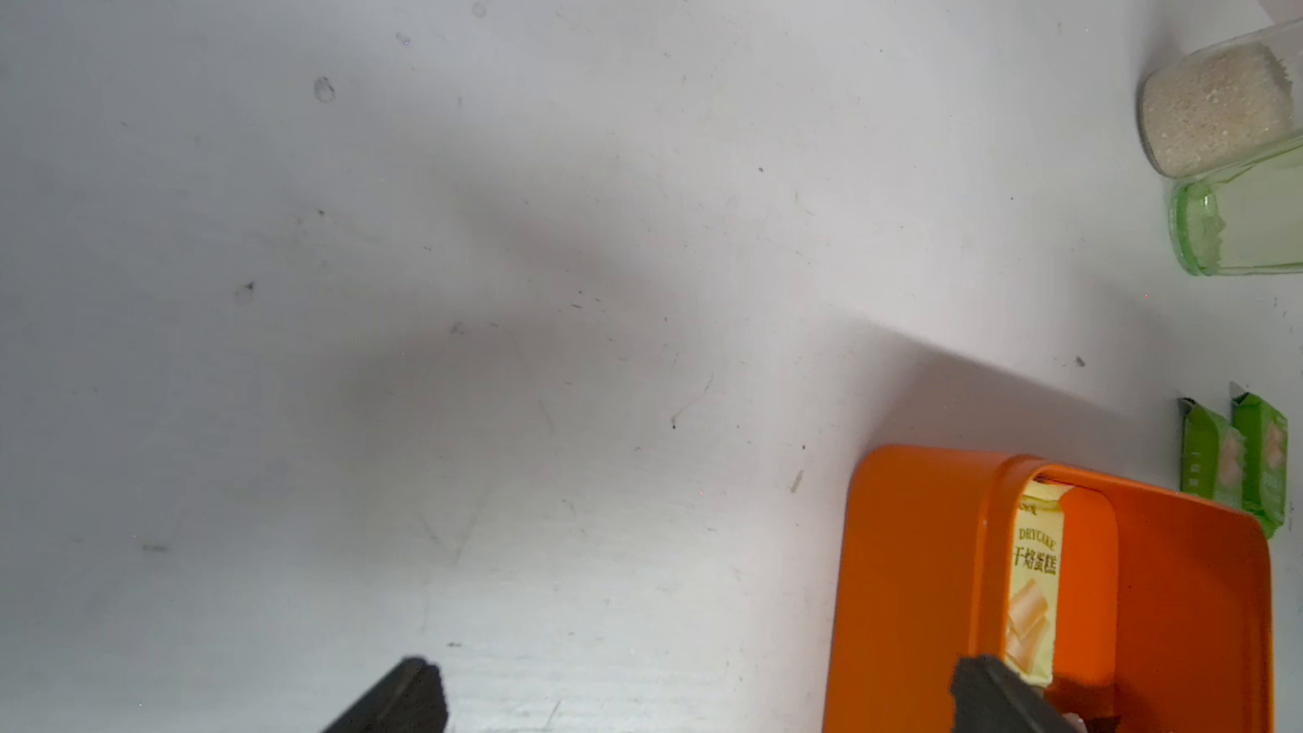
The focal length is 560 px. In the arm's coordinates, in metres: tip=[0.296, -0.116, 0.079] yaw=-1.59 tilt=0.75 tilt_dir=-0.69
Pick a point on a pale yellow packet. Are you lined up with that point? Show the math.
Pale yellow packet: at (1039, 516)
Going straight down, the gripper lands at: (578, 580)
Gap right in the image ≈ 0.186 m
Gap up in the image ≈ 0.005 m
Image right, in the arm's axes = (cos(yaw), sin(yaw)) = (cos(-1.59), sin(-1.59)) = (-0.019, -1.000)
Image up, in the arm's axes = (-sin(yaw), cos(yaw)) = (1.000, -0.019)
Move = gap right × image right + gap up × image up = 0.186 × (-0.019, -1.000) + 0.005 × (1.000, -0.019) = (0.001, -0.186) m
Target = tip + move = (0.296, -0.116) + (0.001, -0.186) = (0.297, -0.302) m
Length of the move = √(0.001² + (-0.186)²) = 0.186 m
Lined up (within 0.02 m)? 0.186 ≥ 0.02, so no
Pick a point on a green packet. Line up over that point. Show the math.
Green packet: at (1260, 423)
Going straight down, the gripper lands at: (578, 580)
Gap right in the image ≈ 0.434 m
Gap up in the image ≈ 0.038 m
Image right, in the arm's axes = (cos(yaw), sin(yaw)) = (cos(-1.59), sin(-1.59)) = (-0.019, -1.000)
Image up, in the arm's axes = (-sin(yaw), cos(yaw)) = (1.000, -0.019)
Move = gap right × image right + gap up × image up = 0.434 × (-0.019, -1.000) + 0.038 × (1.000, -0.019) = (0.030, -0.435) m
Target = tip + move = (0.296, -0.116) + (0.030, -0.435) = (0.326, -0.551) m
Length of the move = √(0.030² + (-0.435)²) = 0.436 m
Lined up to begin with (within 0.02 m)? 0.436 ≥ 0.02, so no
